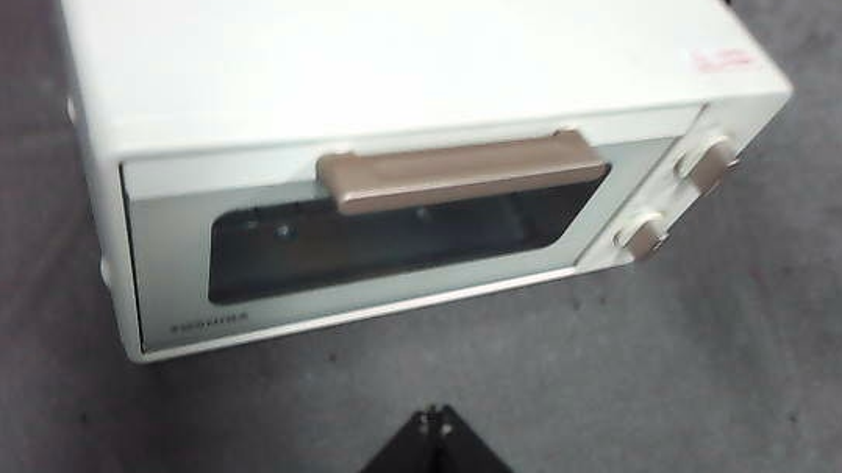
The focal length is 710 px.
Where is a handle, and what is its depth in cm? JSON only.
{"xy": [442, 175], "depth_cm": 30.3}
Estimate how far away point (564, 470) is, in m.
0.464
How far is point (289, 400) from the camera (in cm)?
43.8
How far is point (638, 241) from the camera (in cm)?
48.8
